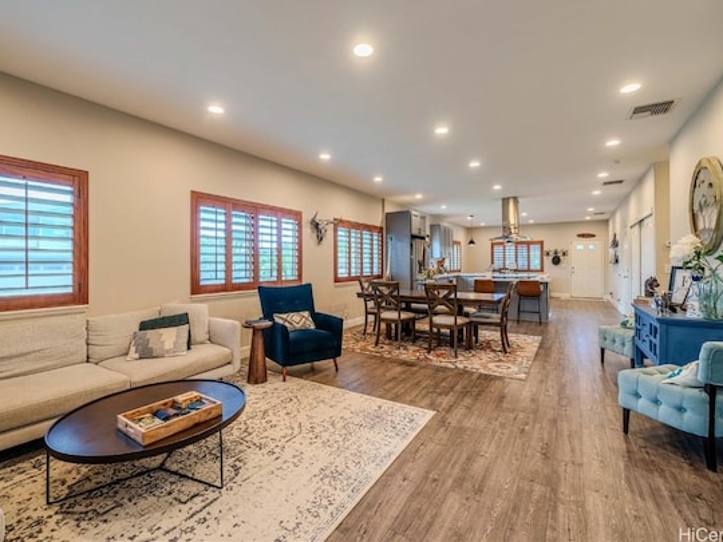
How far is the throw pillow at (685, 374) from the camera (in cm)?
242.2
